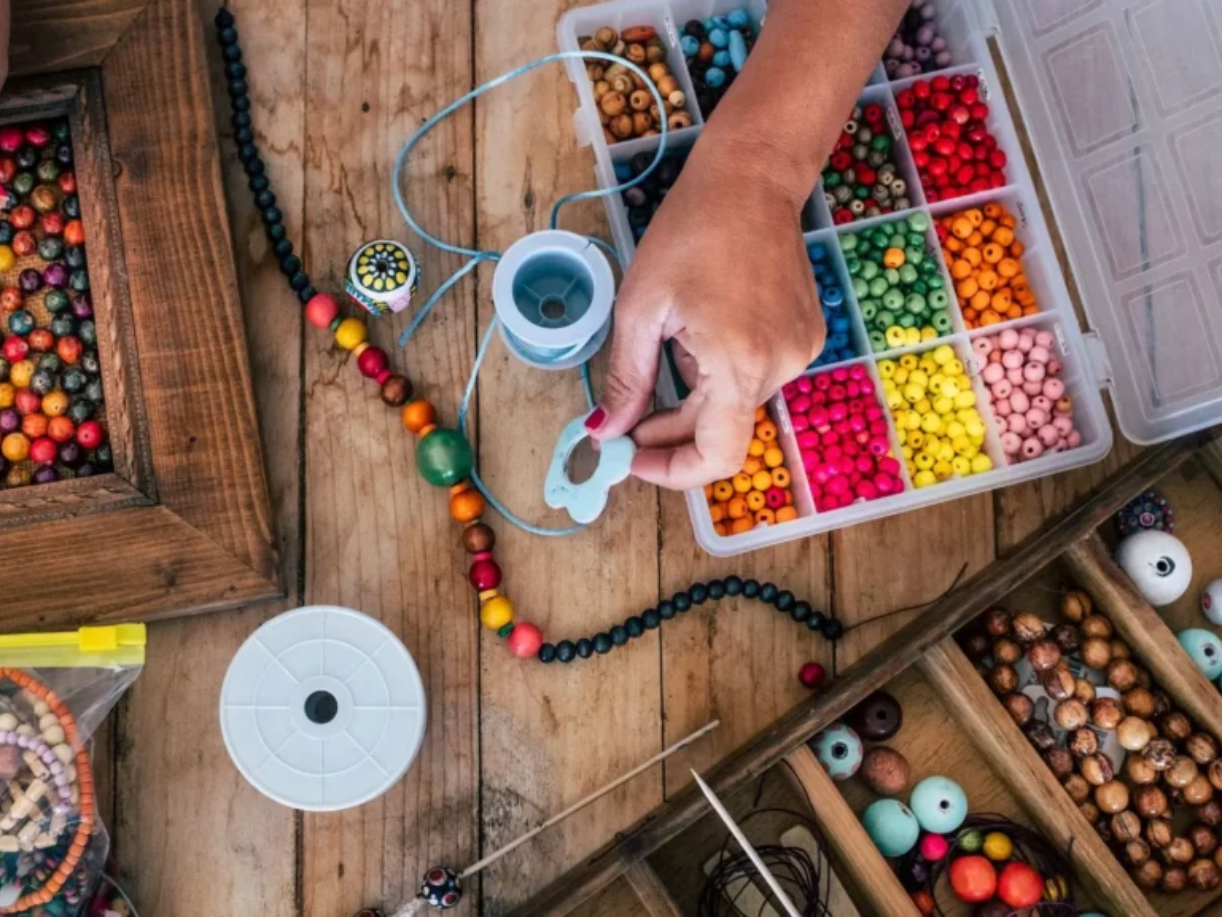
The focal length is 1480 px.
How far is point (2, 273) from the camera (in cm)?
67.5
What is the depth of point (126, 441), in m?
0.65
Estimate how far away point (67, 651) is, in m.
0.60
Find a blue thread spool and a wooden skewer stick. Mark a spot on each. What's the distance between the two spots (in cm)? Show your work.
Blue thread spool: pixel (554, 300), depth ≈ 66.9 cm
Wooden skewer stick: pixel (584, 801), depth ≈ 65.4 cm
Offset across the image ≈ 22.4 cm
Depth offset = 66.9 − 65.4 = 1.5 cm
Straight-line distance = √(offset across the image² + depth offset²) = √(22.4² + 1.5²) = 22.5 cm
